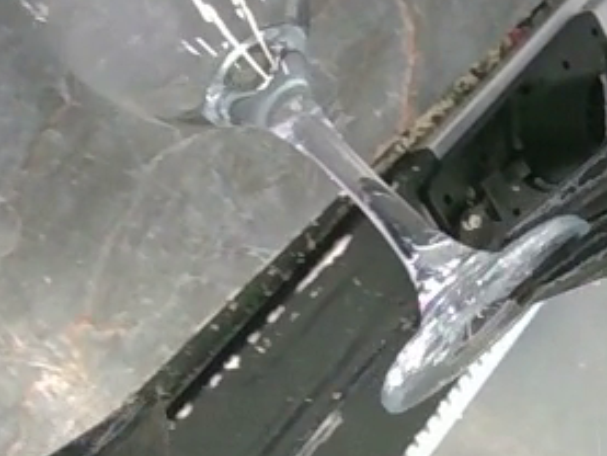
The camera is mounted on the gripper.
- How far does the camera sit from the spot at pixel column 557, row 367?
- approx. 58.7 cm
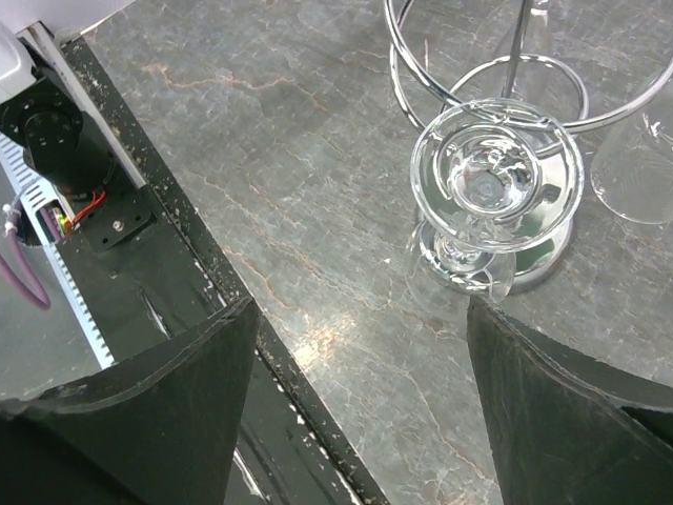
- How far does the camera sit from the spot at pixel column 19, row 293?
- approx. 49.0 cm
